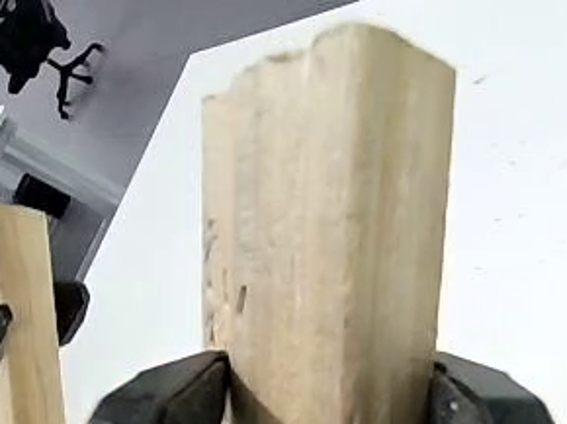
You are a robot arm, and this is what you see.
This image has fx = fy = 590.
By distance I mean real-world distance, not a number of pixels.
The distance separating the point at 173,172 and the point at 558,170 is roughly 48.2 centimeters.
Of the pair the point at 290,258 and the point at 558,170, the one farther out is the point at 558,170.
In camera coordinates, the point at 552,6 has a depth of 38.2 centimeters.
